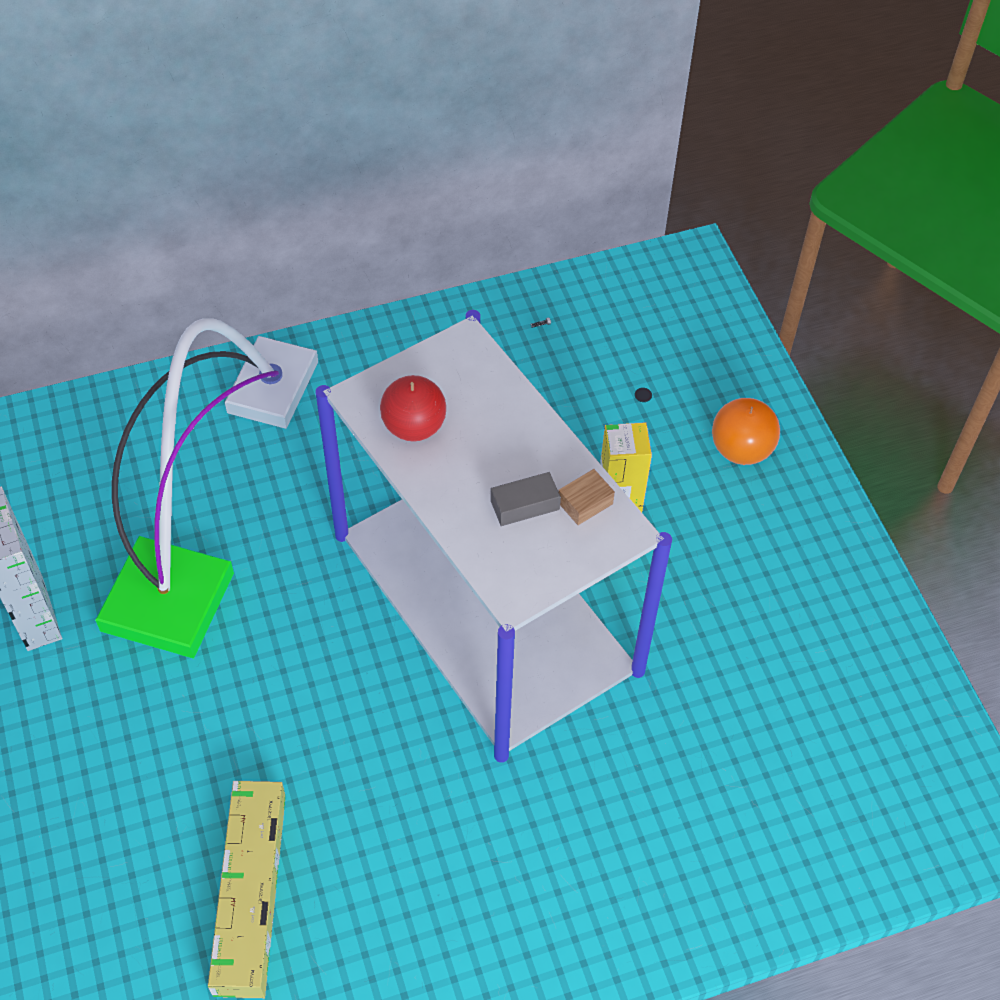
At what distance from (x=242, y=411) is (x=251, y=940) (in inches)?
25.41

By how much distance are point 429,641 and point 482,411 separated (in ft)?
0.962

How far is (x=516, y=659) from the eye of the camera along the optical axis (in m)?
1.674

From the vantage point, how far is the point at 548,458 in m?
1.499

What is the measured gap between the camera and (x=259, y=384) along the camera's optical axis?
6.073 ft

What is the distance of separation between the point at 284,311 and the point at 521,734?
793 millimetres

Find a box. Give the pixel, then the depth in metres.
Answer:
[247,890], 1.499 metres

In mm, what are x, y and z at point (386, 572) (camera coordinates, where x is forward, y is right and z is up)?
(1731, -127, -81)

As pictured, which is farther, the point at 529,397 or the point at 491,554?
the point at 529,397

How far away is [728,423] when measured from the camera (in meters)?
1.783

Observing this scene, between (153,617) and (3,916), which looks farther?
(153,617)

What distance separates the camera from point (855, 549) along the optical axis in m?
1.767

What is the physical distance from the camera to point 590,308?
1.957m

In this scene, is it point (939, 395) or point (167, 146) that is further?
point (939, 395)

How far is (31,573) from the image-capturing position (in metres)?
1.570

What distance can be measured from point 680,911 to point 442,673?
35.3cm

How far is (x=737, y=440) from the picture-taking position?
1777 millimetres

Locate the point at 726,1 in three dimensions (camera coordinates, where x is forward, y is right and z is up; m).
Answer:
(3.516, 0.514, 1.131)
